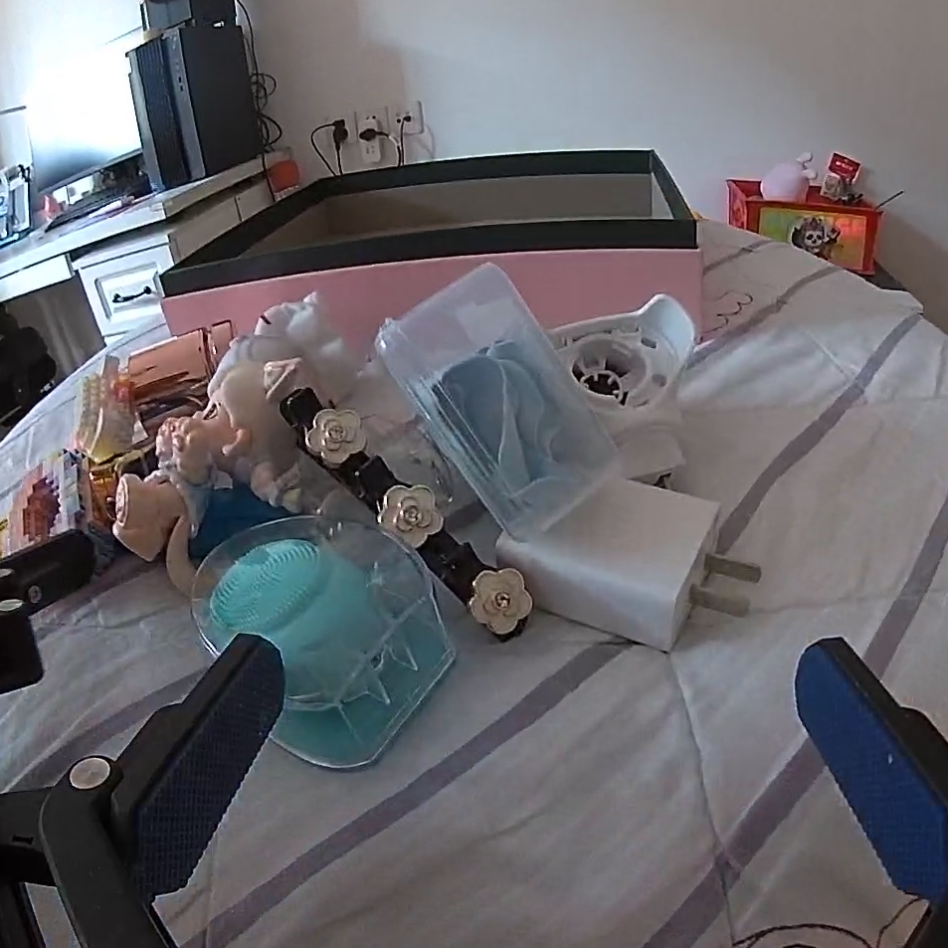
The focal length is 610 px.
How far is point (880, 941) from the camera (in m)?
0.076
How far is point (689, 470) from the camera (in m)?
0.196
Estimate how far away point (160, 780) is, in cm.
6.4
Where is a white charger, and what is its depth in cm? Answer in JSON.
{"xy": [627, 567], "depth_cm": 13.9}
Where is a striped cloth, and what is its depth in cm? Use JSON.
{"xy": [605, 863], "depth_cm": 9.9}
